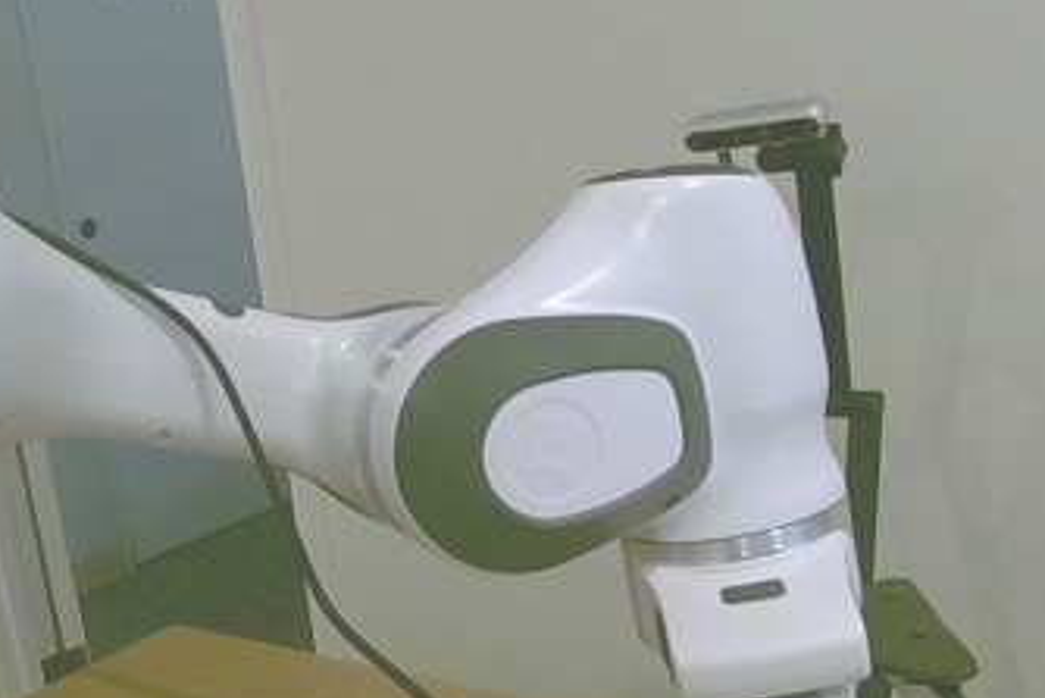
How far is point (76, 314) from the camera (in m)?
0.45
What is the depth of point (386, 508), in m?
0.44
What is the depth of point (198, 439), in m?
0.49
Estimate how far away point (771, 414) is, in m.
0.43
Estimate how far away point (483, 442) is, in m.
0.40
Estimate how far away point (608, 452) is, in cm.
40.1
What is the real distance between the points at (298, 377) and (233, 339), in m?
0.03
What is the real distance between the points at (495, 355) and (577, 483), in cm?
4.9
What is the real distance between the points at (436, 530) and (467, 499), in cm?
1.8
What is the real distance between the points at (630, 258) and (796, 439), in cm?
8.9
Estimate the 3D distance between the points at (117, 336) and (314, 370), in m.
0.08
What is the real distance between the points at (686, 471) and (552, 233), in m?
0.10
